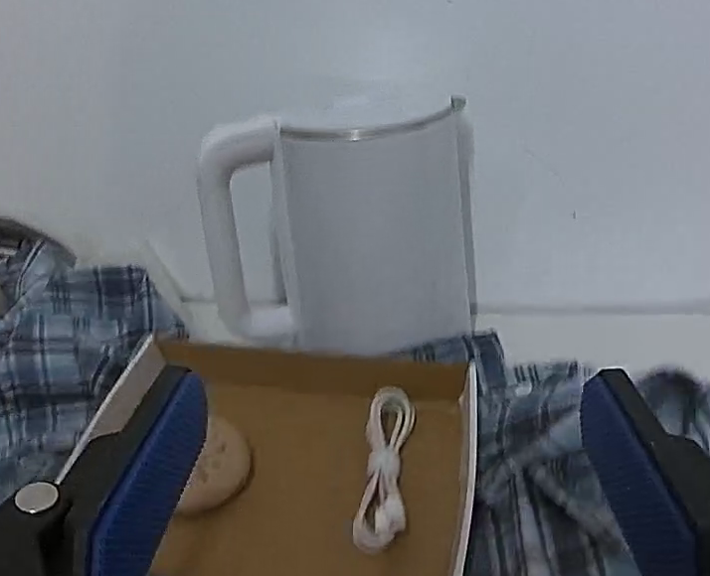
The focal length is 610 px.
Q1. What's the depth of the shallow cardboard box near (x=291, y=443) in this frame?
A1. approximately 404 mm

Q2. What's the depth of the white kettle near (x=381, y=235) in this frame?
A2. approximately 410 mm

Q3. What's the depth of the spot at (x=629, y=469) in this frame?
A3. approximately 90 mm

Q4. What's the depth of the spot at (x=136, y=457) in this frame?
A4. approximately 87 mm

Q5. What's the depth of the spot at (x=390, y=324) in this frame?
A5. approximately 440 mm

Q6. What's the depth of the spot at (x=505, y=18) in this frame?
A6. approximately 426 mm

